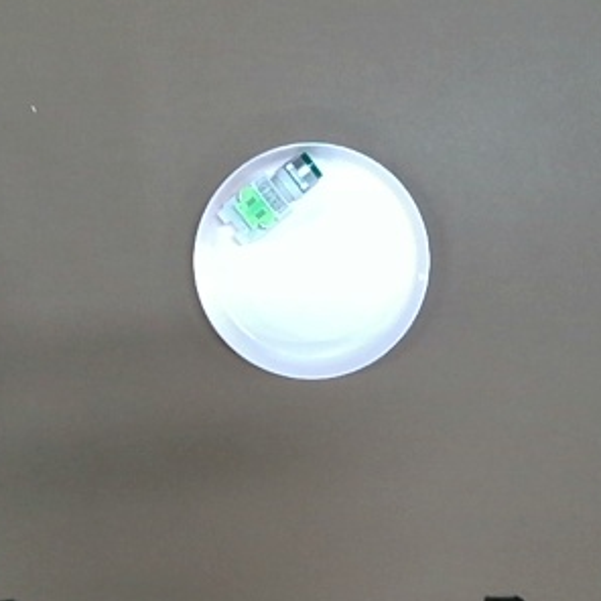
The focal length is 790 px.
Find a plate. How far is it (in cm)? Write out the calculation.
Location: (319, 295)
Edges: (228, 177), (394, 344)
Apparent size = √((394 - 228)² + (344 - 177)²) = 235 px
True size ≈ 18.2 cm
Depth = focal length × true size / apparent size = 790 × 18.2 / 235 = 61.2 cm
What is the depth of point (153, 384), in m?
0.647
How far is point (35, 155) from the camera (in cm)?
62.4
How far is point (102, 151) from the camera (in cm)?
62.2
